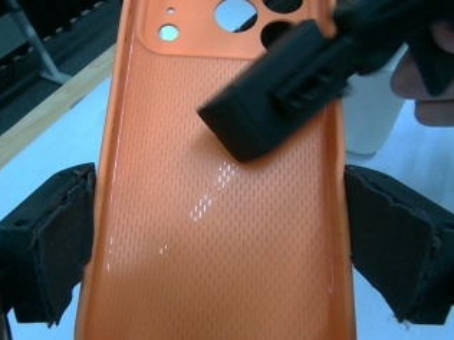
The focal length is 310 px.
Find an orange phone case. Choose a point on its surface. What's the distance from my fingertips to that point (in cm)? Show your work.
Where the fingertips would meet: pixel (214, 193), depth ≈ 11.4 cm
Orange phone case: pixel (220, 264), depth ≈ 8.7 cm
Forward = object depth - fingertip depth = 8.7 - 11.4 = -2.7 cm
Right of the fingertips ≈ -0.1 cm
Down from the fingertips ≈ 1.8 cm
Total distance = √(forward² + right² + down²) = √((-2.7)² + (-0.1)² + 1.8²) = 3.2 cm
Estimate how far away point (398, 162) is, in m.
0.271
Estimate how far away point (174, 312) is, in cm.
8.4
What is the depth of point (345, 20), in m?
0.080
